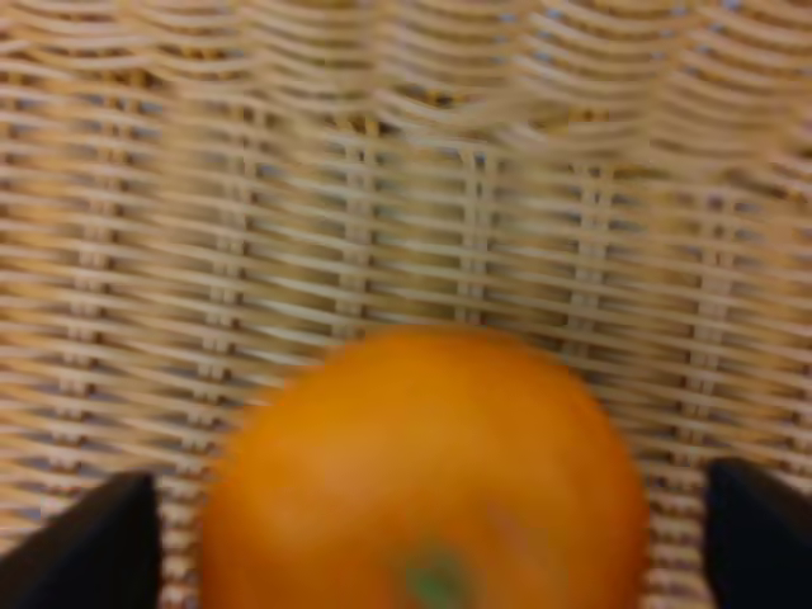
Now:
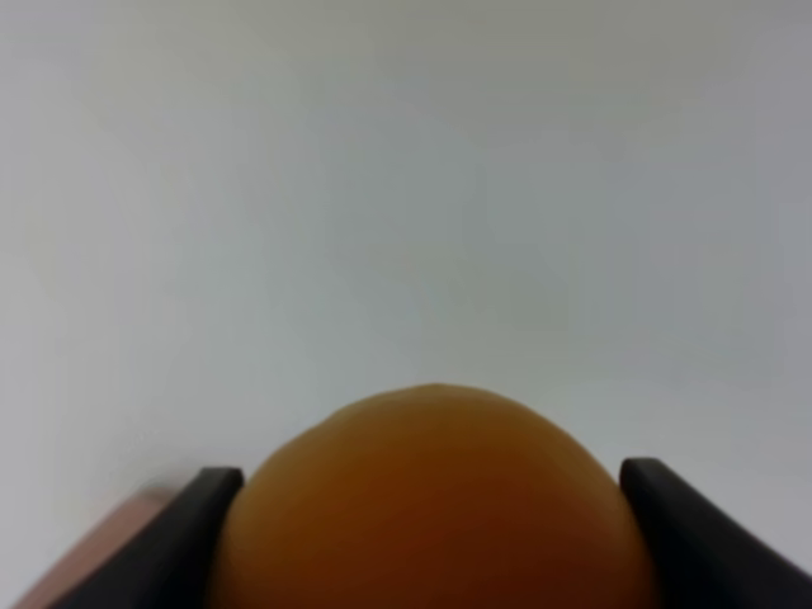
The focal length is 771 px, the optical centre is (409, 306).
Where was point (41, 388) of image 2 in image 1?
out of view
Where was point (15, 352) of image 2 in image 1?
out of view
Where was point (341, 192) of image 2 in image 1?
out of view
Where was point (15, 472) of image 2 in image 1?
out of view
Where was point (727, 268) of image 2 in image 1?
out of view
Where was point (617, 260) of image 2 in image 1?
out of view
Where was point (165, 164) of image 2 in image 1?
out of view
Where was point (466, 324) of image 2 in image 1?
out of view
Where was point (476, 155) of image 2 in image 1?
out of view
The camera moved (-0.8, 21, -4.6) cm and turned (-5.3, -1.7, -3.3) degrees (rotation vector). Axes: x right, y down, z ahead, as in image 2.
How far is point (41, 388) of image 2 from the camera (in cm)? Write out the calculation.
In image 1: out of view, so can't triangulate
Depth by eye ≈ 24.9 cm
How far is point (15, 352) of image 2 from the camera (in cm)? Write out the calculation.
In image 1: out of view, so can't triangulate
Depth by eye ≈ 24.8 cm
